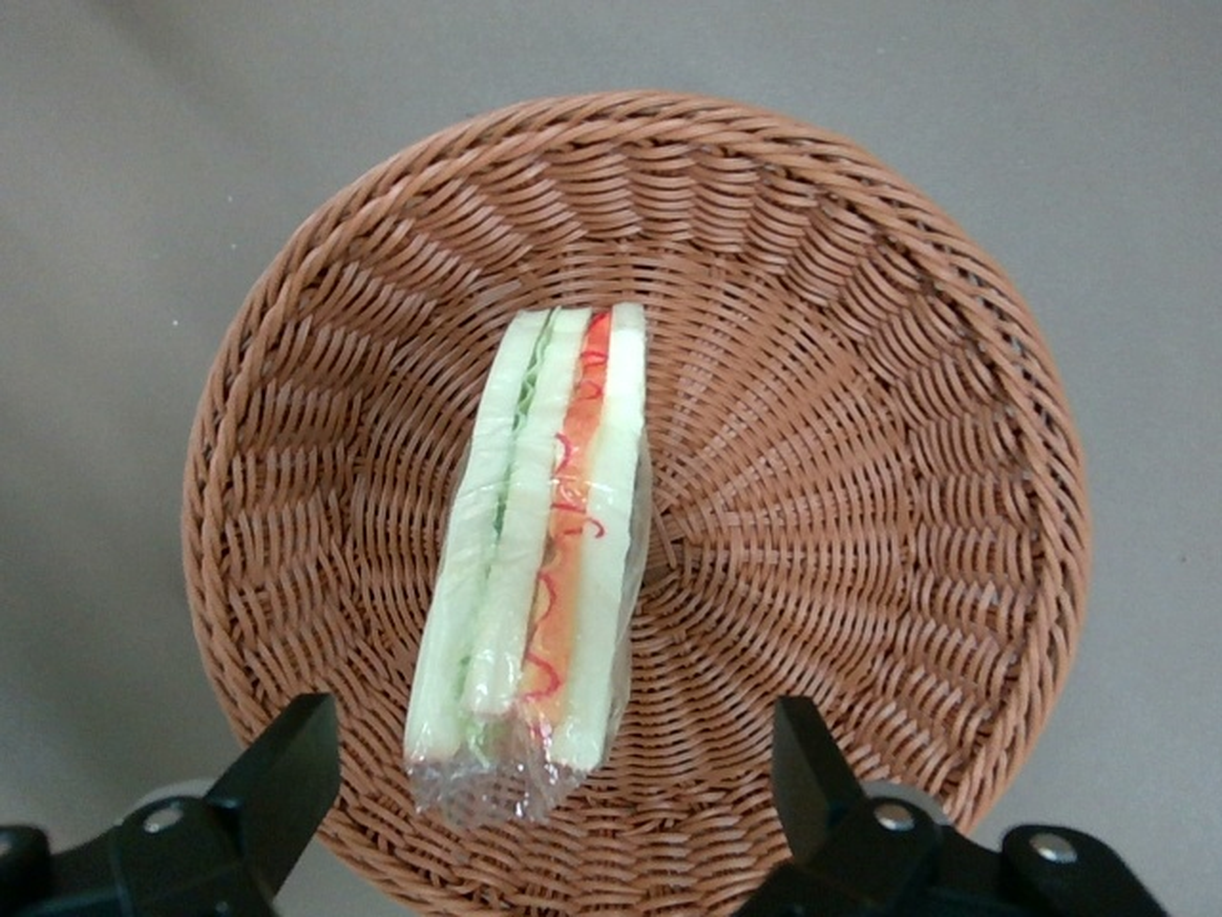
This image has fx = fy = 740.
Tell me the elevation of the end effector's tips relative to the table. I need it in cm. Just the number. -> 13.4
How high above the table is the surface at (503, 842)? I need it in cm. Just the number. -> 3.4
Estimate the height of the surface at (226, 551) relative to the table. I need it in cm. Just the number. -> 4.7
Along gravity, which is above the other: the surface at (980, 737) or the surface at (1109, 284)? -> surface at (980, 737)
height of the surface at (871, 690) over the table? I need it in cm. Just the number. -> 1.9
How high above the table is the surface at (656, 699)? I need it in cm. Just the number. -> 1.5
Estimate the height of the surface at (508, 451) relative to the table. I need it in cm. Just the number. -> 7.9
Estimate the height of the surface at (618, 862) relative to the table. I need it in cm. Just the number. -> 3.4
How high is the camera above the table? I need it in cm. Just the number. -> 28.7
